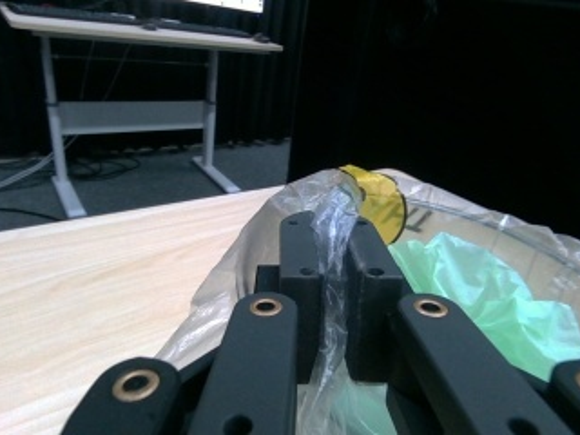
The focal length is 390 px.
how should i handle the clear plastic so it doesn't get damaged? hold it gently and pull slowly, since thin plastic can tear easily.
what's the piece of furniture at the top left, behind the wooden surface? a desk with metal legs
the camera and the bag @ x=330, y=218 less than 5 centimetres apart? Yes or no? No.
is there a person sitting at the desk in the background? no, nobody is sitting there.
